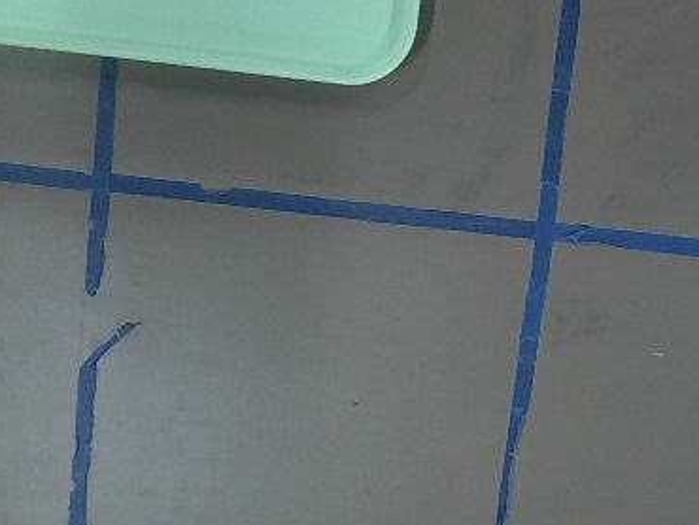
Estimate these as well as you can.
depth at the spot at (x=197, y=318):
499 millimetres
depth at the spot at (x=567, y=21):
460 millimetres
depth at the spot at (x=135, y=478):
513 millimetres
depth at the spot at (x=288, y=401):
499 millimetres
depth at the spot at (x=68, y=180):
497 millimetres
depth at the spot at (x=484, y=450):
490 millimetres
